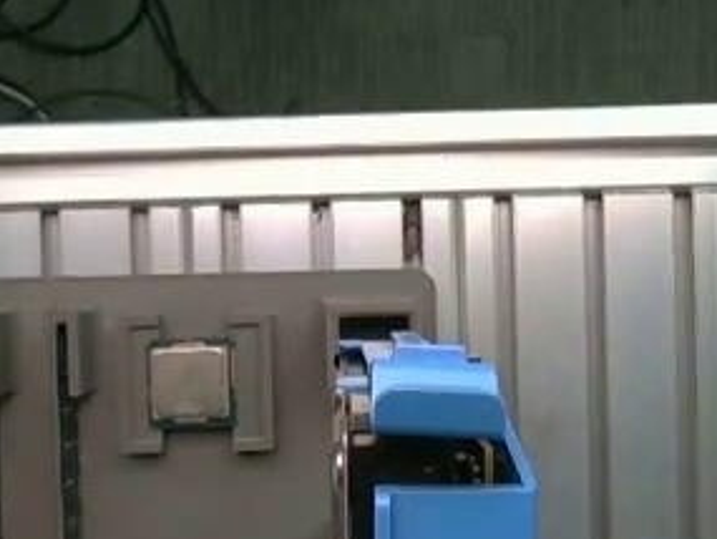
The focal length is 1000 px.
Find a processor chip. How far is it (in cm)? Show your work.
Location: (189, 384)
Edges: (189, 341), (189, 426)
Size in pixels = 426 - 341 = 85 px
Real size ≈ 3.6 cm
Depth = focal length · real size / size in pixels = 1000 · 3.6 / 85 = 42.4 cm
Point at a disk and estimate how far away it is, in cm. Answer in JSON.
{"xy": [449, 535], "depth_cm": 11.4}
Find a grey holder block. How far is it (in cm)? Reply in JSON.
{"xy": [96, 474], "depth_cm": 43.2}
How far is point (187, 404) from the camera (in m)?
0.421
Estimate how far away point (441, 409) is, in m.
0.122
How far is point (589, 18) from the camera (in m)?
1.286
